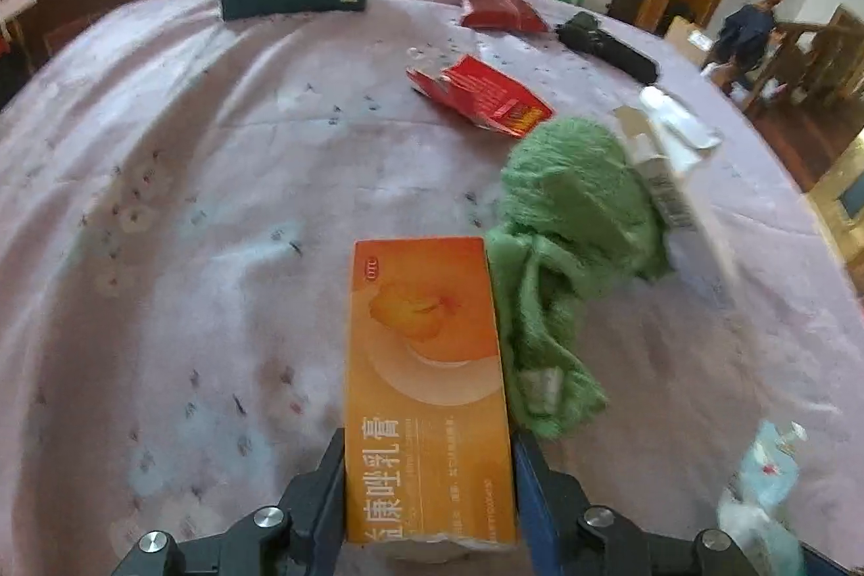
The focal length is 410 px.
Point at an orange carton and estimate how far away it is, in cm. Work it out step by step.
Location: (428, 384)
Edges: (344, 400), (504, 391)
Apparent size = √((504 - 344)² + (400 - 391)²) = 160 px
Real size ≈ 4.6 cm
Distance = focal length × real size / apparent size = 410 × 4.6 / 160 = 11.8 cm
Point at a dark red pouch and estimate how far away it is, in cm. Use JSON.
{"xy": [496, 6], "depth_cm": 30.5}
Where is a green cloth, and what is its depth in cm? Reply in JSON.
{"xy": [569, 240], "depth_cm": 13.6}
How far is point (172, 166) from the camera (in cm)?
17.2
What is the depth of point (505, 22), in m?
0.299
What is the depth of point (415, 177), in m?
0.189
